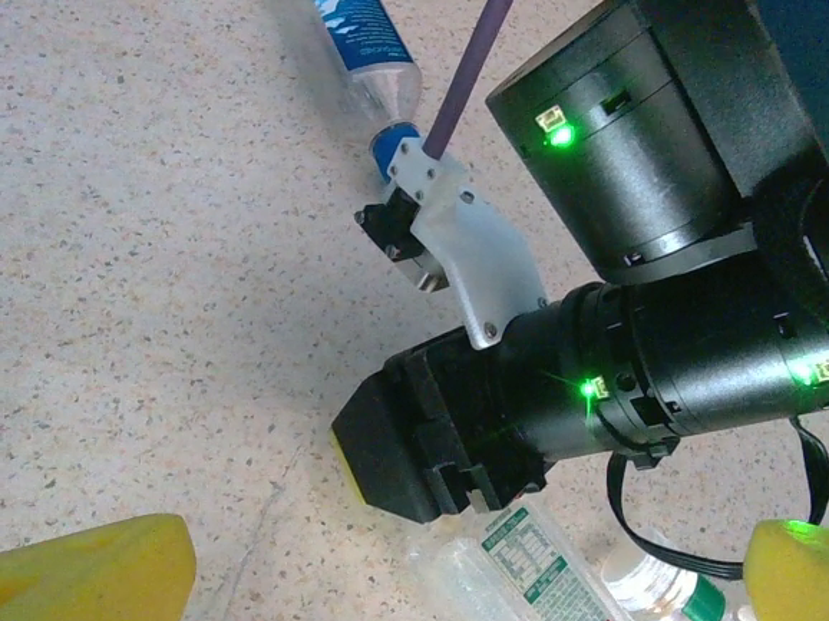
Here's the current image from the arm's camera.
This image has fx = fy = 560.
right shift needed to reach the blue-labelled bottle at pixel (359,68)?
no

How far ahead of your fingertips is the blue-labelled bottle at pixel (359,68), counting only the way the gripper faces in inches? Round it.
11 in

